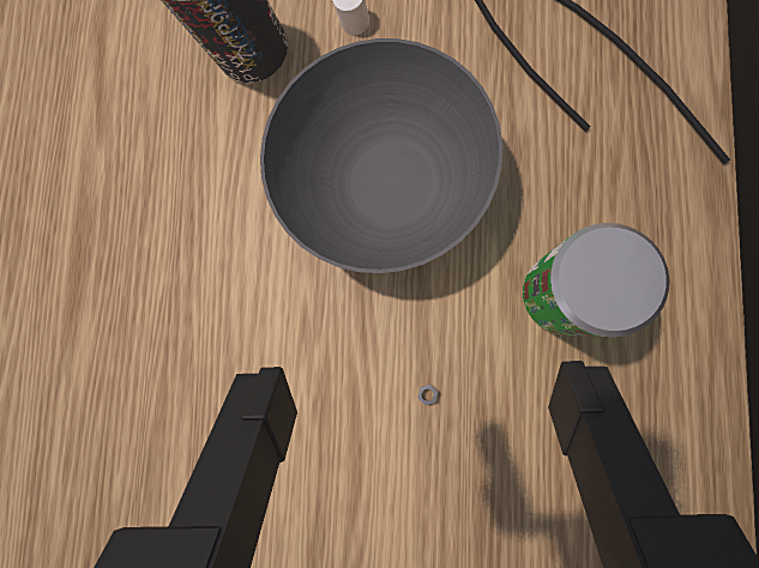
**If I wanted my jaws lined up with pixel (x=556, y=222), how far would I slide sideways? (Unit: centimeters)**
Right by 12.7 cm.

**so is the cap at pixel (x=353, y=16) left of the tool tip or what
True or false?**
True.

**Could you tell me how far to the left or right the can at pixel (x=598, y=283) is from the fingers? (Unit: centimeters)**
Right by 11.3 cm.

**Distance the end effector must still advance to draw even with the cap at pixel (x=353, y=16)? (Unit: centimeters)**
37.4 cm.

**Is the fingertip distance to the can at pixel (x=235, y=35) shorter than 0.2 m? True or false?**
False.

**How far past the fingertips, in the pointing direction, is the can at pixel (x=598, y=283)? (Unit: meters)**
0.117 m.

